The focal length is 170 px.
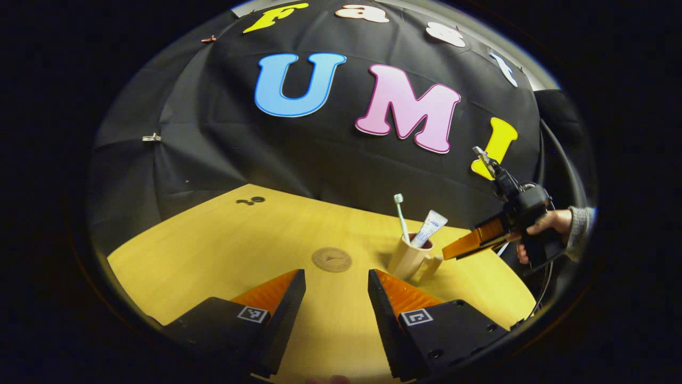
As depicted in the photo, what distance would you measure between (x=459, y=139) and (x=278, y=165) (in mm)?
720

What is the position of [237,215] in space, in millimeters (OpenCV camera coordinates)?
(-309, 65, 441)

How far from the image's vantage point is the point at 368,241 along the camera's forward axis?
0.469 m

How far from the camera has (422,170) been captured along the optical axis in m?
0.594

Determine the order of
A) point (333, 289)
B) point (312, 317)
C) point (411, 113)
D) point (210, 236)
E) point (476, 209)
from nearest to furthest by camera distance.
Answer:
point (312, 317) < point (333, 289) < point (210, 236) < point (411, 113) < point (476, 209)

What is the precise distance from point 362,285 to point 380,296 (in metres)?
0.226

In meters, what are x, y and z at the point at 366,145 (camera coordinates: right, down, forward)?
(0.092, -0.201, 0.569)

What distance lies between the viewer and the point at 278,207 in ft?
1.840

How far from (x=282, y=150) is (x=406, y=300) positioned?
63.8 centimetres

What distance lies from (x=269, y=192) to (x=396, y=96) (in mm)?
648

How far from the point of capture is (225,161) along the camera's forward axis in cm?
60.0

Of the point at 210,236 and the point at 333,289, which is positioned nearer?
the point at 333,289

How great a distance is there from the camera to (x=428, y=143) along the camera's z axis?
53.9cm

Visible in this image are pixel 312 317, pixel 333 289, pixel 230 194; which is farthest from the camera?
pixel 230 194

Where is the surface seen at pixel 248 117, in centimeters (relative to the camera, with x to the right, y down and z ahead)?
(-35.7, -34.7, 52.6)

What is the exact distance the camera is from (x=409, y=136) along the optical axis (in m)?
0.538

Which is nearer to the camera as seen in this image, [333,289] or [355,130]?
[333,289]

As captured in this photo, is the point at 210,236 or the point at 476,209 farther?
the point at 476,209

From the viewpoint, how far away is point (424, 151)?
555mm

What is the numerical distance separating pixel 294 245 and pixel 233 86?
72.8 cm

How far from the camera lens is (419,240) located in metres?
0.335

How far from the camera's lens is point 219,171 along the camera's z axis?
23.79 inches

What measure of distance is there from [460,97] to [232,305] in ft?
2.695
